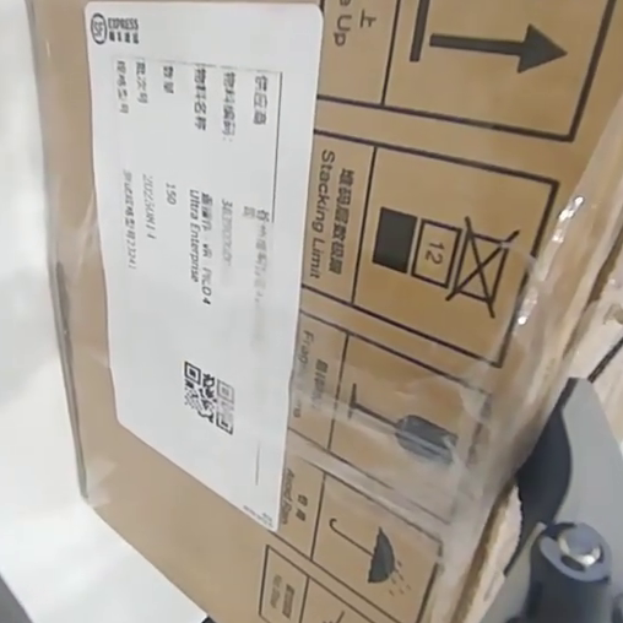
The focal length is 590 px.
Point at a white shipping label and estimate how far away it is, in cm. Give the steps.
Location: (202, 242)
Edges: (196, 479), (202, 4)
Size in pixels = √((202 − 196)² + (479 − 4)²) = 475 px
Physical size ≈ 12.0 cm
Distance = focal length × physical size ÷ size in pixels = 590 × 12.0 ÷ 475 = 14.9 cm
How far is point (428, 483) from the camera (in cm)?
11.8
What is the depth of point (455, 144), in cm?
9.1
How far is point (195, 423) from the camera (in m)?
0.163
